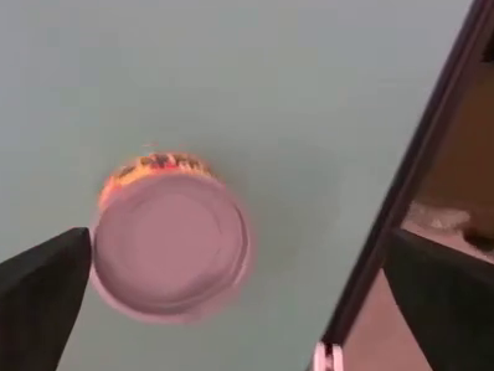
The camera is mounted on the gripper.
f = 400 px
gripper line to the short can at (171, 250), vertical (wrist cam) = down: 2.6 centimetres
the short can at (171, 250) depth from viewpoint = 15.7 centimetres
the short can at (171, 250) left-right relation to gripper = left
